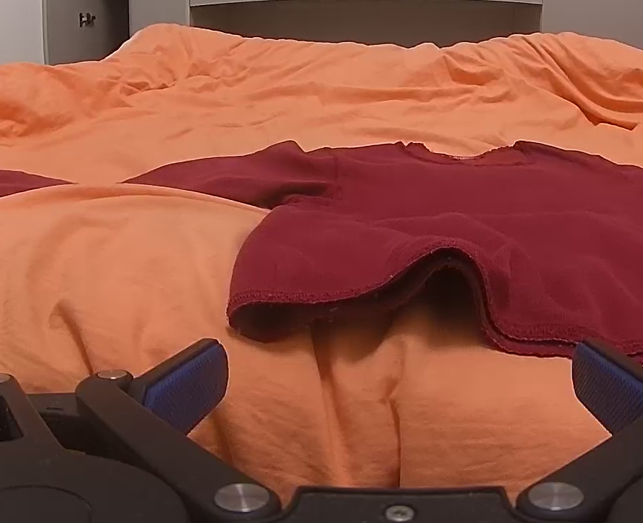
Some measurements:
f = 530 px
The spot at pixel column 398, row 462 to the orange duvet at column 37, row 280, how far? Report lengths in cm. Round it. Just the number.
18
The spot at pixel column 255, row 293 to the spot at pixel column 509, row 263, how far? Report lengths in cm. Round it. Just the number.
12
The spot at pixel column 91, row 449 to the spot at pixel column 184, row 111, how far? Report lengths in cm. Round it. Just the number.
96
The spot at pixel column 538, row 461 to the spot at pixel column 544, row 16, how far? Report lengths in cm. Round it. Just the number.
198
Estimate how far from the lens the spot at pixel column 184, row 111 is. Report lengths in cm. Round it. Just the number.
98
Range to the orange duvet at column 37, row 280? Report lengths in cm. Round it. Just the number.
23
